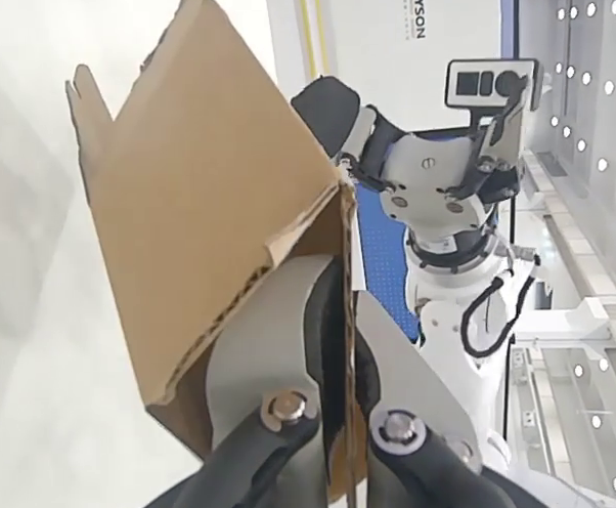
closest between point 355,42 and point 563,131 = Point 355,42.
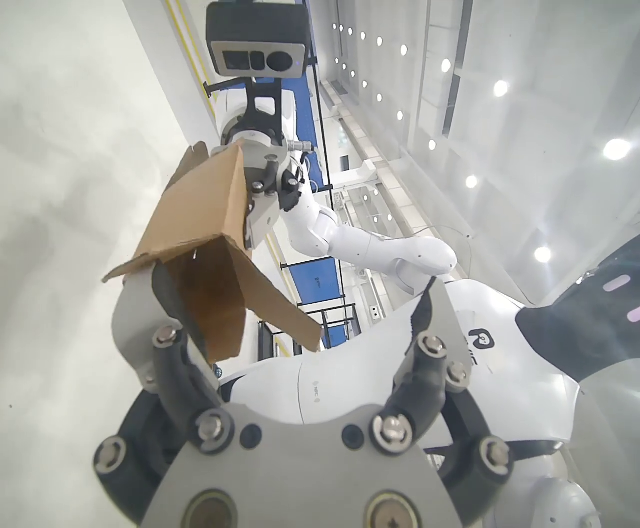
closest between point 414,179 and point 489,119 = Point 489,119.
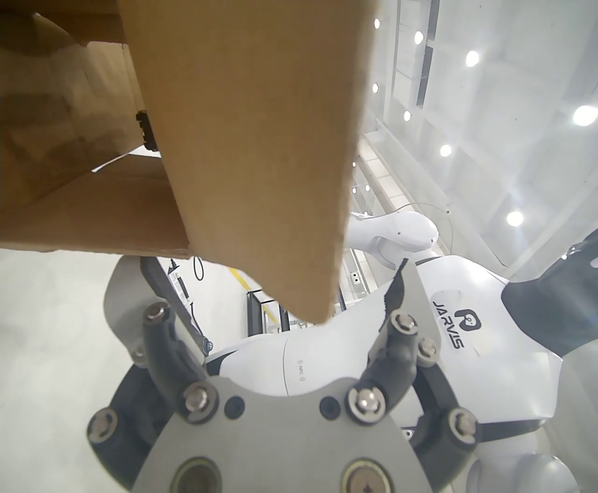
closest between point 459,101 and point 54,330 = Point 54,330.
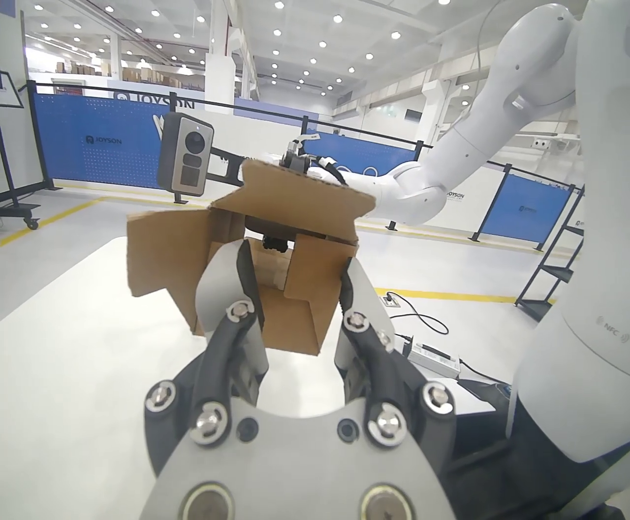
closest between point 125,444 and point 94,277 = Point 125,444.
